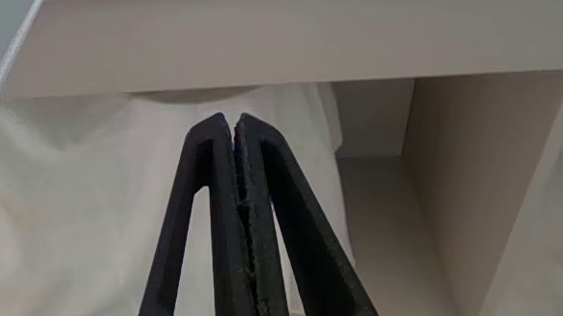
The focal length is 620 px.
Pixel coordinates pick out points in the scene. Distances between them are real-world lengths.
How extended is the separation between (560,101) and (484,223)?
20.5cm

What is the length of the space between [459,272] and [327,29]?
446 millimetres

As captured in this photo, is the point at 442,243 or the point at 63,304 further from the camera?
the point at 442,243

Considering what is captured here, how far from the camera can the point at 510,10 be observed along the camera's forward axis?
0.485 metres

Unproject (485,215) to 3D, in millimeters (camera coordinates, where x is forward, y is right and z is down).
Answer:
(721, 217, 63)

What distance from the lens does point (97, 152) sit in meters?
0.659

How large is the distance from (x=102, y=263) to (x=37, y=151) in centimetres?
15.9

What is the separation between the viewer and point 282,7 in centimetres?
45.8

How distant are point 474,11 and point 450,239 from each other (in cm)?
41.6

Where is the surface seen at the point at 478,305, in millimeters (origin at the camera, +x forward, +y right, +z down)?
(752, 219, 168)

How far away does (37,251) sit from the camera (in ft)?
2.337

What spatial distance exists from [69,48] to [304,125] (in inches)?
11.90

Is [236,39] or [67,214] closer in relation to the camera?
[236,39]

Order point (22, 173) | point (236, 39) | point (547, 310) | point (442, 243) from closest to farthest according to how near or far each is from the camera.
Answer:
point (236, 39), point (22, 173), point (442, 243), point (547, 310)

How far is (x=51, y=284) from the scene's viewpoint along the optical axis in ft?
2.395

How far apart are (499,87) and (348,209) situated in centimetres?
33.2

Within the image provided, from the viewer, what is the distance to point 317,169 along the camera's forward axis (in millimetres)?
728

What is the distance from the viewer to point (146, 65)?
48.0cm

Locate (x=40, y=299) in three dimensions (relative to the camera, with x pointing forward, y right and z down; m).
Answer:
(0.733, -0.296, 0.174)

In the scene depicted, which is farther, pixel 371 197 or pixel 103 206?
pixel 371 197

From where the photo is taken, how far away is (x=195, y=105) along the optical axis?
62.6 cm

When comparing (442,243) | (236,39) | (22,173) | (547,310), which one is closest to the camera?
(236,39)

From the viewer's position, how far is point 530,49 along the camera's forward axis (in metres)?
0.515
